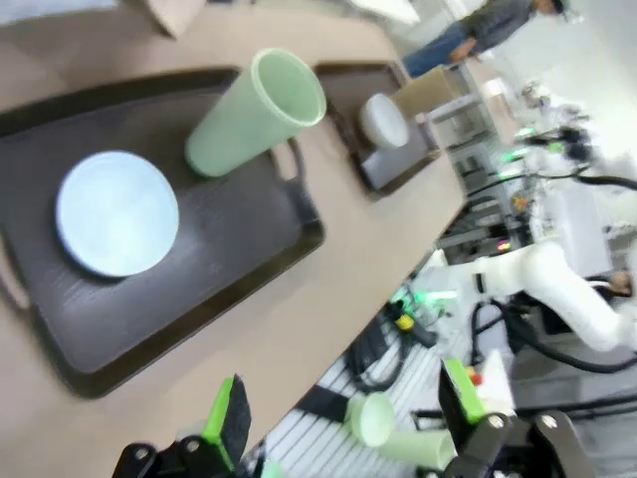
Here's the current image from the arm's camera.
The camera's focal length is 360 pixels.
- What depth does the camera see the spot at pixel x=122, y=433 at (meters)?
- 0.300 meters
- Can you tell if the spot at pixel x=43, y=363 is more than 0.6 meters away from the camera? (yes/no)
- No
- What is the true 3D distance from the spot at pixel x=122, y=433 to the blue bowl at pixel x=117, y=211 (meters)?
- 0.229 meters
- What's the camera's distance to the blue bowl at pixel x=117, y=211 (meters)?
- 0.329 meters
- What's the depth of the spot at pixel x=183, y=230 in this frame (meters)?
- 0.407 meters
